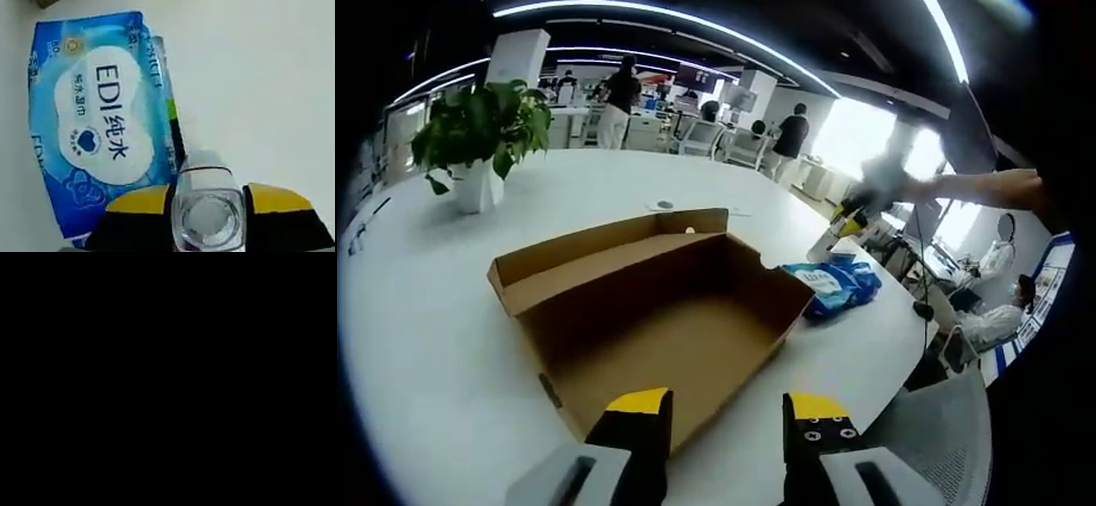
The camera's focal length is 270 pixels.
Based on this photo, what's the distance between the blue soft pack near (99, 117) and the surface at (8, 86) in cm?
Around 12.8 centimeters.
Based on this photo, what's the distance between the surface at (146, 13) and the surface at (66, 116) in cm?
Around 13.6 centimeters.
Based on this photo, what's the distance between the surface at (71, 204) and the surface at (66, 200) in cm?
Around 0.5 centimeters.
